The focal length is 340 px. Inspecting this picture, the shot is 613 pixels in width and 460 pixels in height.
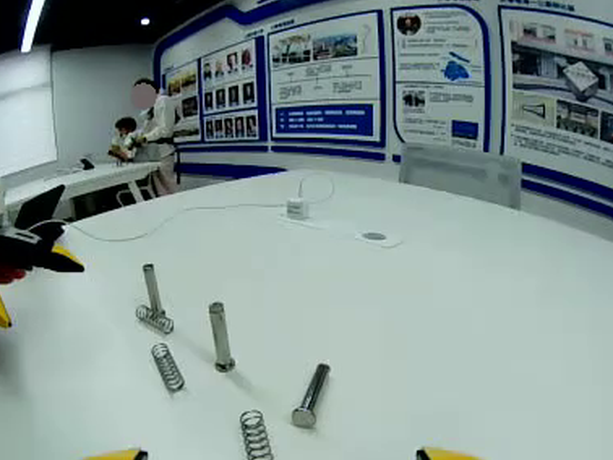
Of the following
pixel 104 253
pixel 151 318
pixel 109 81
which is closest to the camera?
pixel 151 318

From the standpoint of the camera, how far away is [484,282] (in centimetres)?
41.4

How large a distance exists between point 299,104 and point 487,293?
8.922ft

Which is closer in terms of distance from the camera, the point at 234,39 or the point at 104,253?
the point at 104,253

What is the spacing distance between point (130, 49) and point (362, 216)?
4912 mm

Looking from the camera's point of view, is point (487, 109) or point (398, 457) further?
point (487, 109)

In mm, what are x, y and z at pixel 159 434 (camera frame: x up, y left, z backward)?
(-133, 98, -181)

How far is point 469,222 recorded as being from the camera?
0.708 metres

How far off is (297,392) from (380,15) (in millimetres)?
2582

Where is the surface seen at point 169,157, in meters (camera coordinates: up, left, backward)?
(0.619, 1.086, -2.577)

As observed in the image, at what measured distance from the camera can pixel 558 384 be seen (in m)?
0.219

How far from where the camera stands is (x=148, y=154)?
2479mm

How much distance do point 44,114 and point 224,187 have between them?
4.038m

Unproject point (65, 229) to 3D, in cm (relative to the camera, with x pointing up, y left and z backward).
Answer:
(2.9, 59.3, -69.9)

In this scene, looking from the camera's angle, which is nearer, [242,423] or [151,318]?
[242,423]

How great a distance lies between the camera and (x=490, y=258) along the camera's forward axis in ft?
1.641

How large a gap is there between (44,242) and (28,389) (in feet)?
0.591

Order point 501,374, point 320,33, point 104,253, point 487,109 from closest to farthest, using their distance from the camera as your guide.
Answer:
point 501,374, point 104,253, point 487,109, point 320,33

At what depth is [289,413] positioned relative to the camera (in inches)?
8.24

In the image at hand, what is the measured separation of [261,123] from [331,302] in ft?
10.057

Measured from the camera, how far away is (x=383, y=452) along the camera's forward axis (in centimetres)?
17.6

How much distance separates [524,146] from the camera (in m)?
1.741

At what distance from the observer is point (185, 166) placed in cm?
434.0
